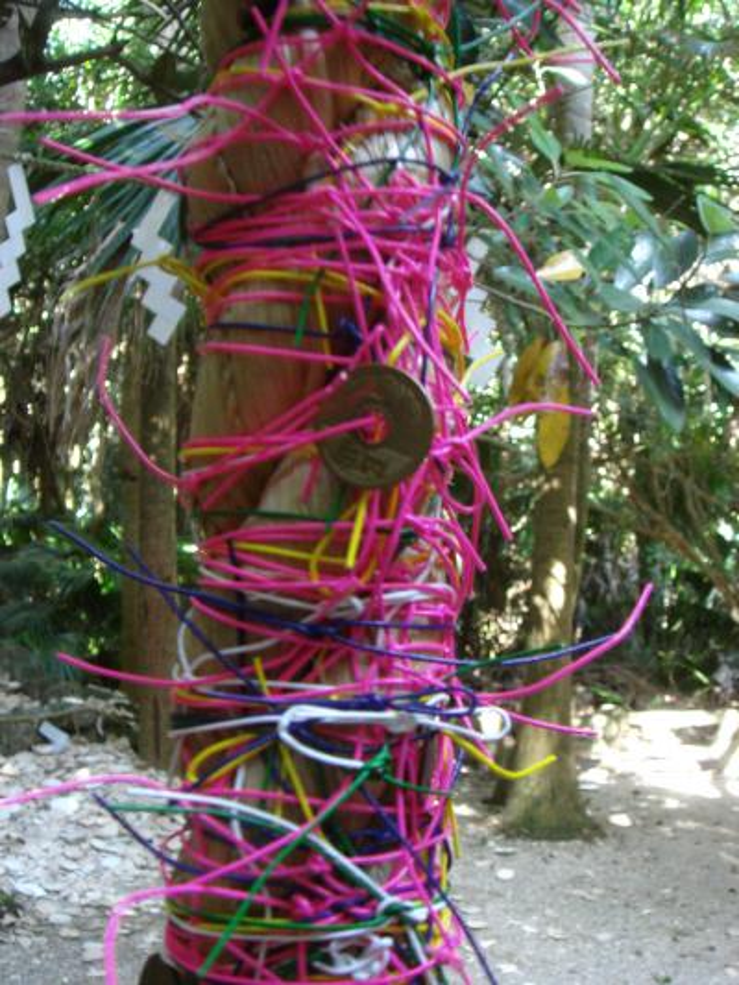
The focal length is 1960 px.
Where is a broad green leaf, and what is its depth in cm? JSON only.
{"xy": [593, 161], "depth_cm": 173.1}
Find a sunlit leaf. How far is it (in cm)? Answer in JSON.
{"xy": [529, 374], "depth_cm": 135.7}
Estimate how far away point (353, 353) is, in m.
1.037
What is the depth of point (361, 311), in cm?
102.4
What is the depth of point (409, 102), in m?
1.057
